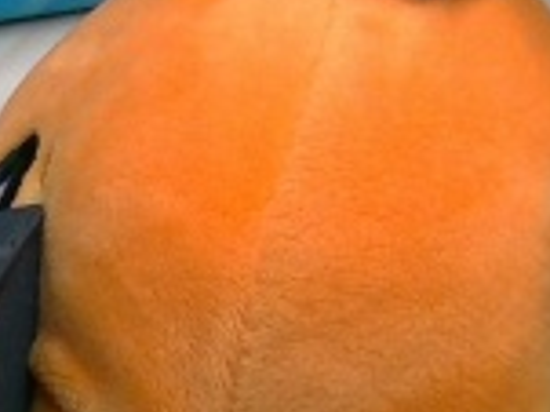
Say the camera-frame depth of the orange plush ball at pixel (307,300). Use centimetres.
7.4 centimetres
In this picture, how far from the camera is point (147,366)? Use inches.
2.9 inches
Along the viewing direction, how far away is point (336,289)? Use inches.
2.9 inches
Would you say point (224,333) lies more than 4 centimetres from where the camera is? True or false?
true
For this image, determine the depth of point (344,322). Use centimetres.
7.4 centimetres
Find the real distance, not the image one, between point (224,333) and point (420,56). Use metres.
0.035 metres
